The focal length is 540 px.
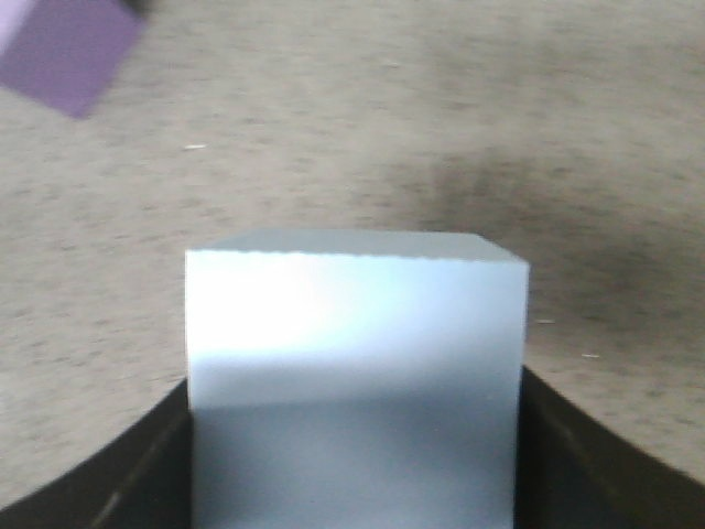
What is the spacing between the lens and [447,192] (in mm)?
242

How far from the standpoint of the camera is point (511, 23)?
241 mm

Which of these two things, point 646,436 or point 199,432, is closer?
point 199,432

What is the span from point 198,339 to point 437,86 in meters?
0.186

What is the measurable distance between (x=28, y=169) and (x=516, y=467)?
27.4 cm

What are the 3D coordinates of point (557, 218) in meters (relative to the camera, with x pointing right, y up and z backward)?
(0.089, 0.014, -0.234)

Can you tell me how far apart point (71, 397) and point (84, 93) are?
0.477 ft

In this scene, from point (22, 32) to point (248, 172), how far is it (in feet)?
0.339

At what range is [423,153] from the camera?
0.244 meters

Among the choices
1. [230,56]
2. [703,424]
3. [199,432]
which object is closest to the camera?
[199,432]

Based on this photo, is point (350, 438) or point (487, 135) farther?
point (487, 135)

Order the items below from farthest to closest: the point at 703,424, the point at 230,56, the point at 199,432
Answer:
1. the point at 230,56
2. the point at 703,424
3. the point at 199,432

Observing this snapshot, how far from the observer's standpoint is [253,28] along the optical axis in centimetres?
26.0

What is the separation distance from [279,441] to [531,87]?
0.654ft

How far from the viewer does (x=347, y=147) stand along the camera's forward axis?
0.250 metres

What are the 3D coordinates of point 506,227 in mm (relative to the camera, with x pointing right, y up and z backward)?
(68, 11, -237)

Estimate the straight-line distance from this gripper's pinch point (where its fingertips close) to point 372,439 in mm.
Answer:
22

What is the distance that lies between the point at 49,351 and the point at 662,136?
0.968 ft

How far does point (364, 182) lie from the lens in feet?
0.814

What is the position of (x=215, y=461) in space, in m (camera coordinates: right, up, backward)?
(-0.023, -0.037, -0.096)

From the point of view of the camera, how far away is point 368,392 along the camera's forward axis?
9.4 cm

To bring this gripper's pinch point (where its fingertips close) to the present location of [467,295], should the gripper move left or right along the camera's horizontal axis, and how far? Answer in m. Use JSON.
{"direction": "right", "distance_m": 0.017}

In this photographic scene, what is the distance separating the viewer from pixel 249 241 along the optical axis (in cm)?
11.0

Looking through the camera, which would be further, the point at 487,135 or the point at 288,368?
the point at 487,135

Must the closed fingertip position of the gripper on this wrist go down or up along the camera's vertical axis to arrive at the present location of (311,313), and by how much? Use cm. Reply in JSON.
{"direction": "up", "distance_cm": 2.1}

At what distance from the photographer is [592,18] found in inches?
9.28

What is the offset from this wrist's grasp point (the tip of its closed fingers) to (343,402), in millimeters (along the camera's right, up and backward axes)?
(-4, 6, 22)
